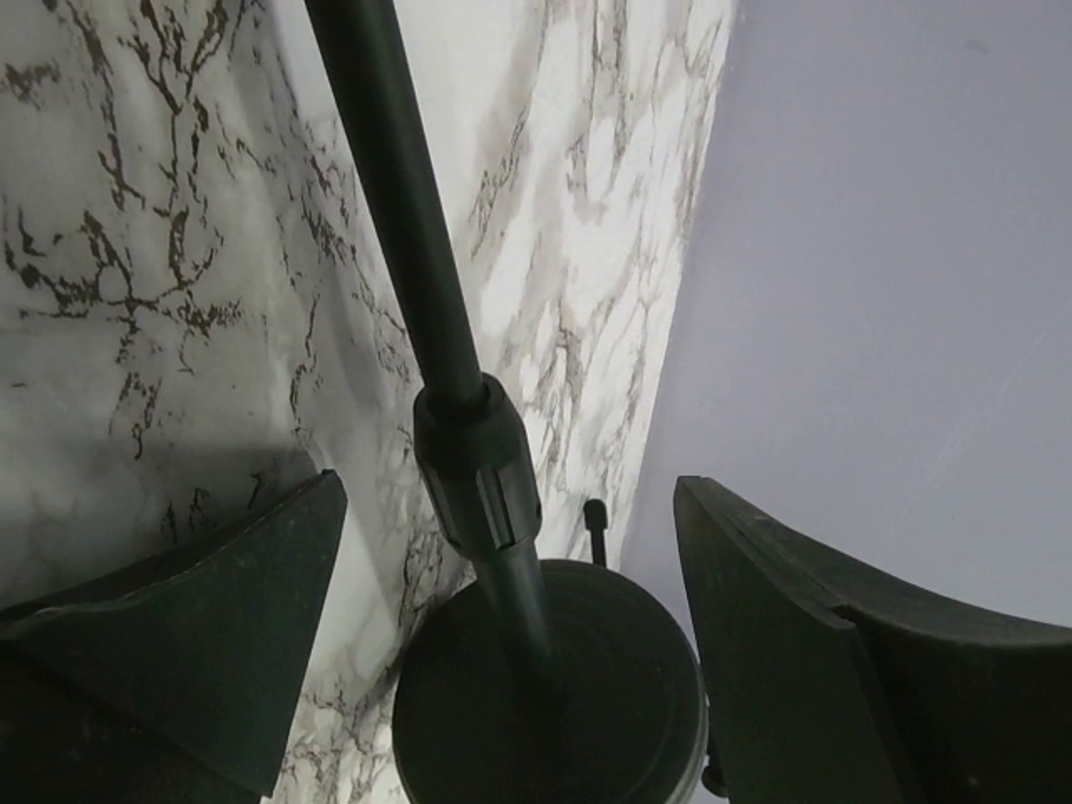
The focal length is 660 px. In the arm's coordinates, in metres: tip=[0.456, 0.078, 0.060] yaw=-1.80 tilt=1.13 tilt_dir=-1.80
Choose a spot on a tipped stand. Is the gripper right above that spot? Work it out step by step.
Tipped stand: pixel (479, 469)
Where the gripper would land: (512, 492)
Error right in the image ≈ -0.007 m
Error up in the image ≈ 0.018 m
Image right, in the arm's axes = (cos(yaw), sin(yaw)) = (cos(-1.80), sin(-1.80)) = (-0.227, -0.974)
Image up, in the arm's axes = (-sin(yaw), cos(yaw)) = (0.974, -0.227)
Move = error right × image right + error up × image up = -0.007 × (-0.227, -0.974) + 0.018 × (0.974, -0.227) = (0.019, 0.003) m
New position = tip + move = (0.456, 0.078) + (0.019, 0.003) = (0.475, 0.081) m
Distance to move = √(0.019² + 0.003²) = 0.019 m
Lined up (within 0.02 m)? 0.019 < 0.02, so yes
